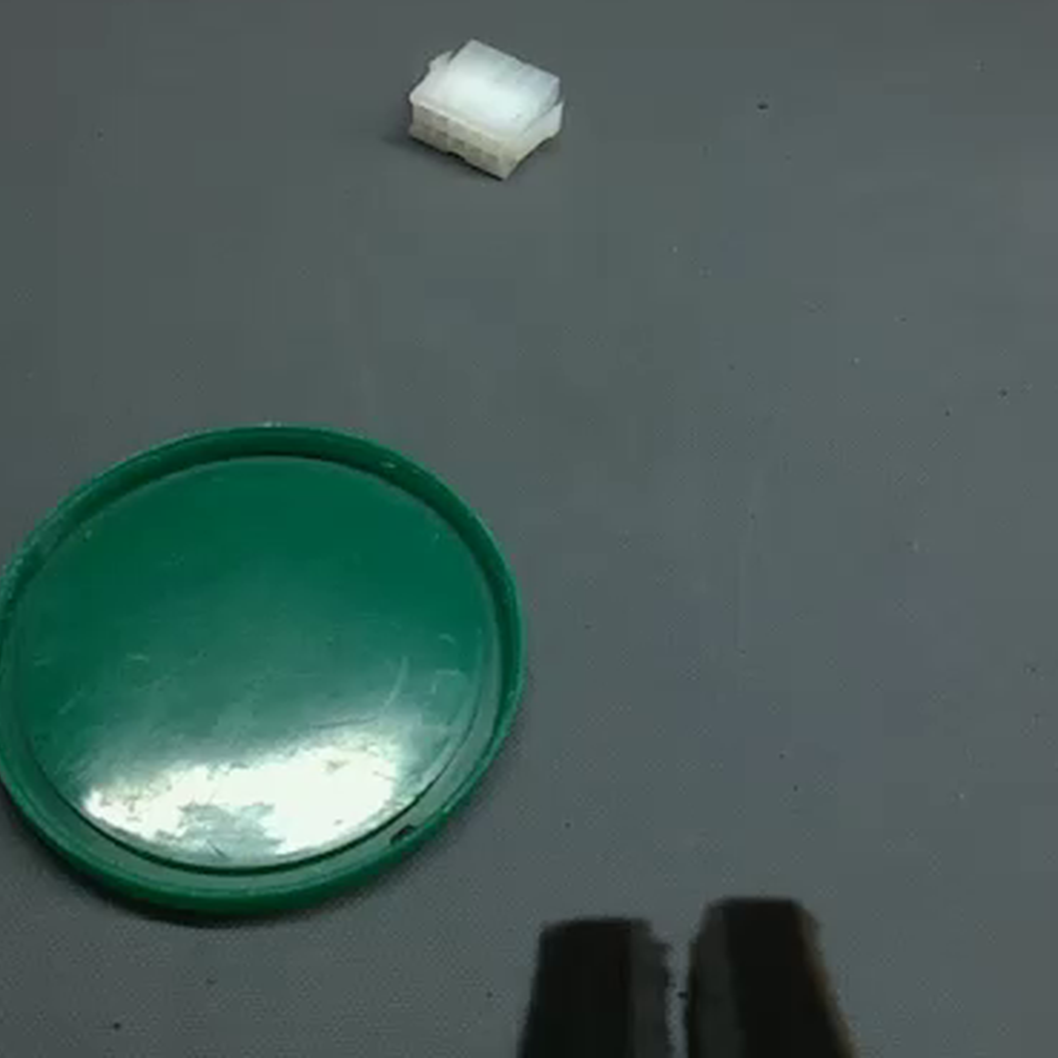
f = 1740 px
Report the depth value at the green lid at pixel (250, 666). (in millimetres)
about 286 mm

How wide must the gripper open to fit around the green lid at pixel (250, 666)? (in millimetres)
about 87 mm

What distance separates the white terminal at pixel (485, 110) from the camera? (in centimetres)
about 36.8 cm

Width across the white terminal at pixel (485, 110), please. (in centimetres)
about 3.0 cm

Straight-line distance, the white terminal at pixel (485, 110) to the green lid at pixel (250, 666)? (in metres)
about 0.136 m

